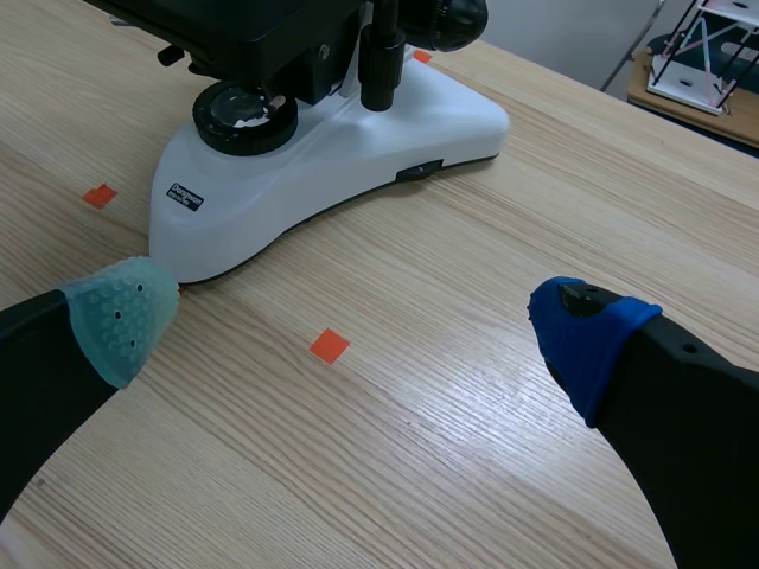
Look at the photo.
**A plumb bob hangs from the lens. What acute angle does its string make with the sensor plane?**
about 59°

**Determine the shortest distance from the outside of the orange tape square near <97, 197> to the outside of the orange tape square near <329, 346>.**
about 20 centimeters

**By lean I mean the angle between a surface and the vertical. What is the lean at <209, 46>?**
about 7°

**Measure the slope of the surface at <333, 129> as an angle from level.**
about 31°

